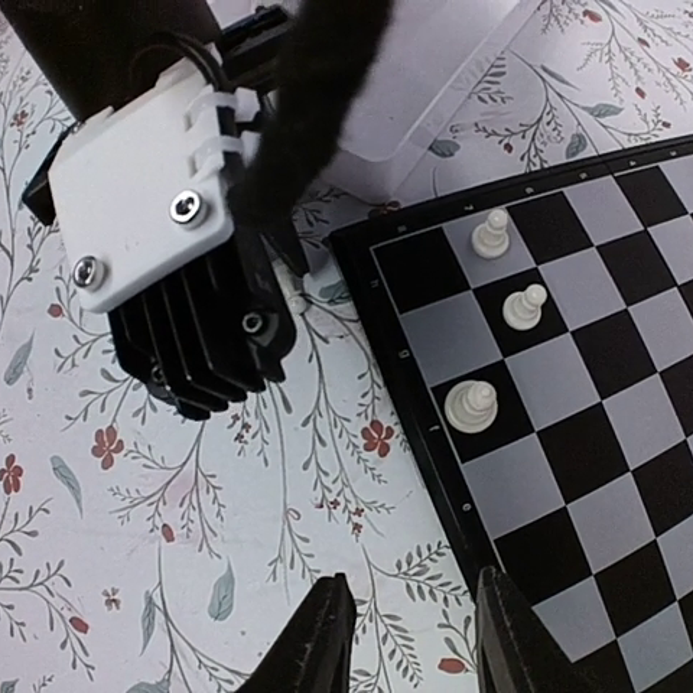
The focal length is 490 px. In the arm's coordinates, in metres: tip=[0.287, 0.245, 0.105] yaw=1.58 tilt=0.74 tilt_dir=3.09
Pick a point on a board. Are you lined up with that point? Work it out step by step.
Board: pixel (657, 487)
Going straight down, the gripper lands at: (398, 544)
Error right in the picture ~ 0.106 m
Error up in the picture ~ 0.016 m
Picture right, in the arm's axes = (cos(yaw), sin(yaw)) = (cos(1.58), sin(1.58)) = (-0.009, 1.000)
Picture up, in the arm's axes = (-sin(yaw), cos(yaw)) = (-1.000, -0.009)
Move = error right * picture right + error up * picture up = 0.106 * (-0.009, 1.000) + 0.016 * (-1.000, -0.009) = (-0.017, 0.106) m
New position = tip + move = (0.287, 0.245) + (-0.017, 0.106) = (0.270, 0.351) m
Length of the move = sqrt((-0.017)**2 + 0.106**2) = 0.107 m
Lined up (within 0.02 m)? 0.107 >= 0.02, so no
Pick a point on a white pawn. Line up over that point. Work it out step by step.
White pawn: pixel (471, 407)
Going straight down, the gripper lands at: (398, 544)
Error right in the picture ~ 0.026 m
Error up in the picture ~ 0.051 m
Picture right, in the arm's axes = (cos(yaw), sin(yaw)) = (cos(1.58), sin(1.58)) = (-0.009, 1.000)
Picture up, in the arm's axes = (-sin(yaw), cos(yaw)) = (-1.000, -0.009)
Move = error right * picture right + error up * picture up = 0.026 * (-0.009, 1.000) + 0.051 * (-1.000, -0.009) = (-0.051, 0.026) m
New position = tip + move = (0.287, 0.245) + (-0.051, 0.026) = (0.236, 0.271) m
Length of the move = sqrt((-0.051)**2 + 0.026**2) = 0.057 m
Lined up before the move (within 0.02 m)? 0.057 >= 0.02, so no
